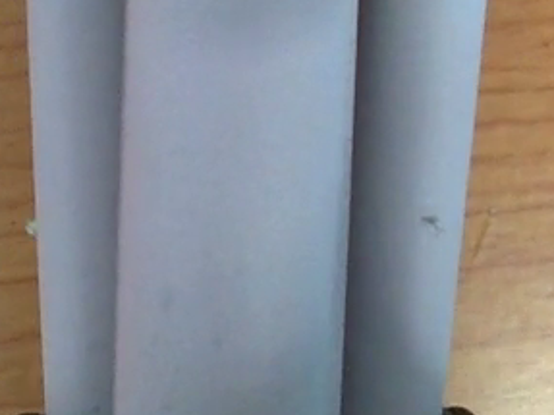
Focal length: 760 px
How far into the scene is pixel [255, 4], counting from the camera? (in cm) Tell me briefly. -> 6.2cm.
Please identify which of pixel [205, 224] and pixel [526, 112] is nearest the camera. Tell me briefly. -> The nearer one is pixel [205, 224].
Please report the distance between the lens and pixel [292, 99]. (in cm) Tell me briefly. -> About 6.4cm.
